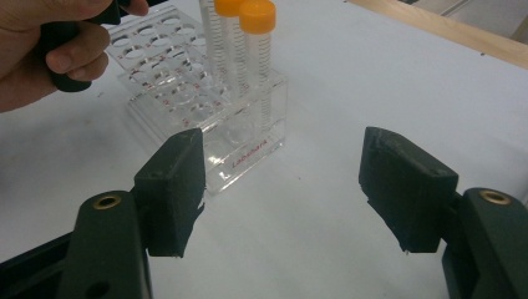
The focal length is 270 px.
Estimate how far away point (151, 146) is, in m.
0.25
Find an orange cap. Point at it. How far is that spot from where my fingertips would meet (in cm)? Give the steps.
Where the fingertips would meet: pixel (285, 165), depth ≈ 11.2 cm
Orange cap: pixel (260, 25), depth ≈ 15.0 cm
Ahead = object depth − fingertip depth = 15.0 − 11.2 = 3.8 cm
Right of the fingertips ≈ -1.0 cm
Down from the fingertips ≈ -7.5 cm
Straight-line distance = √(ahead² + right² + down²) = √(3.8² + (-1.0)² + (-7.5)²) = 8.5 cm
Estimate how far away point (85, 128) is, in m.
0.26
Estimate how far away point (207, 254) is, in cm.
18.5
